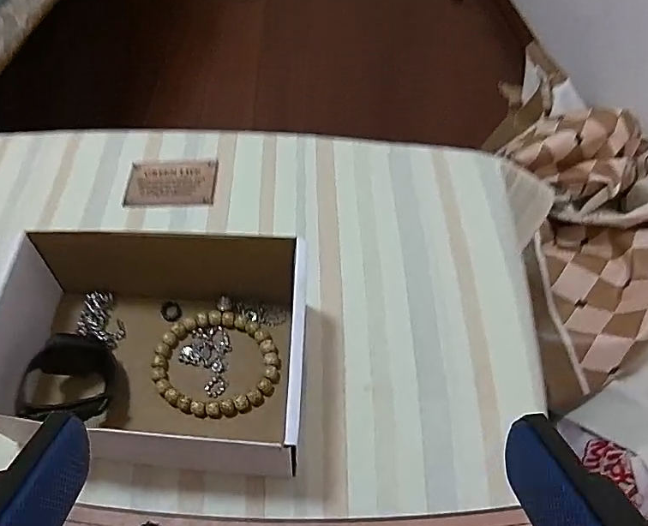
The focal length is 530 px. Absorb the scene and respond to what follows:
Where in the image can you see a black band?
(69, 382)

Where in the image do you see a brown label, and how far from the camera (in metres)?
[172, 182], 0.408 metres

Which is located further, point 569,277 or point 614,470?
point 569,277

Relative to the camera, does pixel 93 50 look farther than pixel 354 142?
Yes

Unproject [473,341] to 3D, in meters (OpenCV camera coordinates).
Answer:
(0.099, 0.051, 0.337)

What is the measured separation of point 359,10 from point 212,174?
1.25 meters

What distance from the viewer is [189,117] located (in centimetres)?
112.8

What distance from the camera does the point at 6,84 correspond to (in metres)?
1.22

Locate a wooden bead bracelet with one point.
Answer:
[249,395]

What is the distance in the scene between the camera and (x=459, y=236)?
388 mm

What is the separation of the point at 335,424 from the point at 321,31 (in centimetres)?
128.9

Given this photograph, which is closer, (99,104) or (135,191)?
(135,191)

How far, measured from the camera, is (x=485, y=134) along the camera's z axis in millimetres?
1139

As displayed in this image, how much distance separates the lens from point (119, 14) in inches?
55.86

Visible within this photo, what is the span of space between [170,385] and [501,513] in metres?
0.21

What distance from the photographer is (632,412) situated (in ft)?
1.90

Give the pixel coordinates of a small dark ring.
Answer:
(172, 311)

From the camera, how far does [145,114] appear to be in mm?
1135

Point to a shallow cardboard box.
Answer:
(297,339)

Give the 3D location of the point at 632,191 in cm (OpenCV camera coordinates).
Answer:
(47.9, -11.1, 71.6)

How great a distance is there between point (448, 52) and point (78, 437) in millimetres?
1424

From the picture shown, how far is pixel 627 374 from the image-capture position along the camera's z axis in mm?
628
